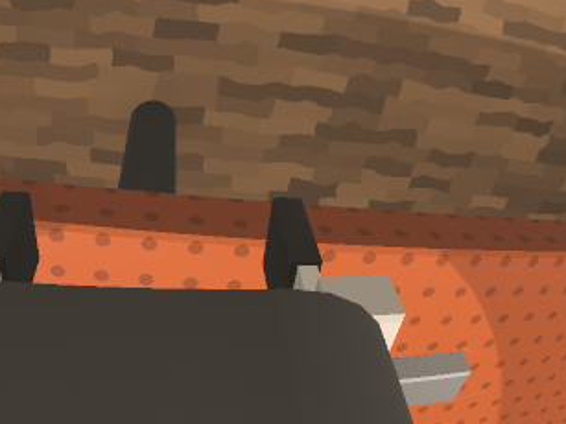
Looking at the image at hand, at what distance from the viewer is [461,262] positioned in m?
0.211

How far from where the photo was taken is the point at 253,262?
0.631 ft

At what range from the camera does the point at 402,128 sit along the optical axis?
1136mm

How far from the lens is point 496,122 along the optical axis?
46.17 inches

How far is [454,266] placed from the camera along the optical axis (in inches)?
8.34

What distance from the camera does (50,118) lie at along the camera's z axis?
98.3 cm

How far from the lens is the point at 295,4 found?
0.952 m

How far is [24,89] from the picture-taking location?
939 mm

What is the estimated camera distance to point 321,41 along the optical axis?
3.281ft
